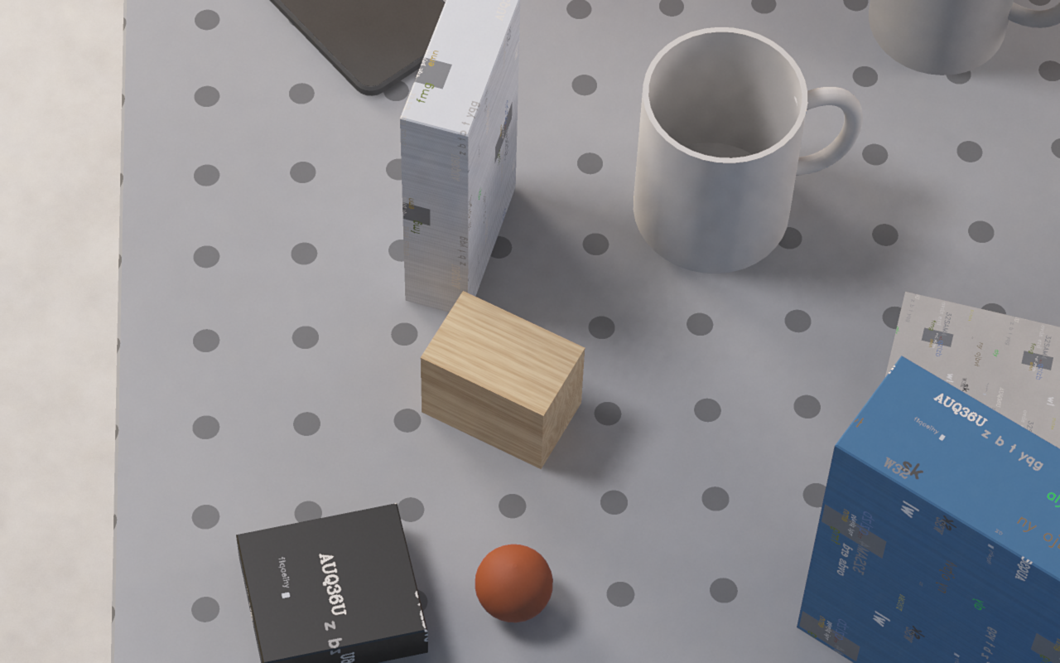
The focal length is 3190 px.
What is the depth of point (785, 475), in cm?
167.2
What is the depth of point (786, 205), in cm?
171.7
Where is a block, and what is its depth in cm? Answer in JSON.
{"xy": [502, 379], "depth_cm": 163.2}
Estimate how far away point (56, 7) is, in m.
2.94
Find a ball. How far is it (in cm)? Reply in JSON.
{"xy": [513, 583], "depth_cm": 159.5}
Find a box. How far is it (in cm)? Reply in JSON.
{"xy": [334, 589], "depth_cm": 160.4}
